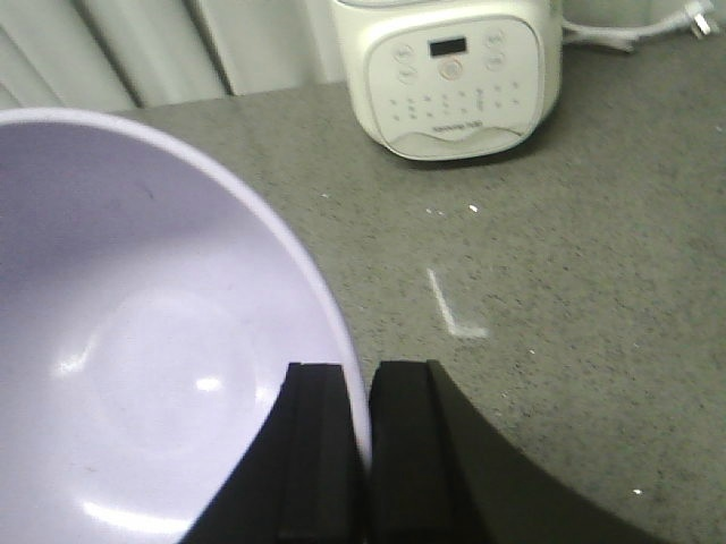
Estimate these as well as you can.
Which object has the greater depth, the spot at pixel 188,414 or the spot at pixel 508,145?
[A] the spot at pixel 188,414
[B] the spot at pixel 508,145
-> [B] the spot at pixel 508,145
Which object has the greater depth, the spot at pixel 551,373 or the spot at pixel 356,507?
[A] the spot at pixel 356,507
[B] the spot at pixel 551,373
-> [B] the spot at pixel 551,373
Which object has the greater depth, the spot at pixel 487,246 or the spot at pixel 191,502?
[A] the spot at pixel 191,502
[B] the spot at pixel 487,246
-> [B] the spot at pixel 487,246
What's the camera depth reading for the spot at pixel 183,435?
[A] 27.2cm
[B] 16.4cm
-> [B] 16.4cm
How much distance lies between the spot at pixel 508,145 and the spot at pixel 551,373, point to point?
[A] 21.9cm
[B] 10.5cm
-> [A] 21.9cm
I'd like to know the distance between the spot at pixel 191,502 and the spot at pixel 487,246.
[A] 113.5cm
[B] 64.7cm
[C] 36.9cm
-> [C] 36.9cm
